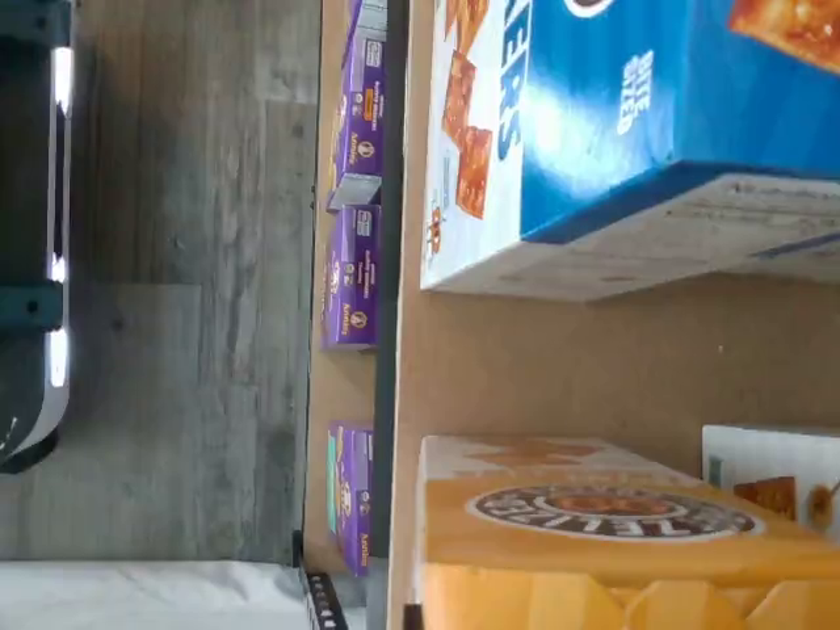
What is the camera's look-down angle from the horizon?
78°
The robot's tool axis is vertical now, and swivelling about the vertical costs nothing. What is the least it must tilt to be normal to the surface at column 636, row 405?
0°
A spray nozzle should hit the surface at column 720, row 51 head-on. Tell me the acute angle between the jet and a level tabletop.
71°
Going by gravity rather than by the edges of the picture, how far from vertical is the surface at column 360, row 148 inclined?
84°
